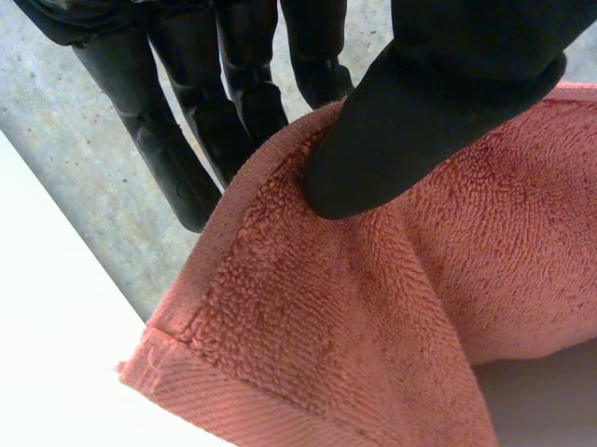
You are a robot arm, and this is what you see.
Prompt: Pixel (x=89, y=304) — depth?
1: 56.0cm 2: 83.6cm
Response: 1

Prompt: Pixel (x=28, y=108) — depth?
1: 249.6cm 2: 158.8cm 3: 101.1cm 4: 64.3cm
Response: 4

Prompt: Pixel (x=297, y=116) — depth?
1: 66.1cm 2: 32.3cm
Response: 1

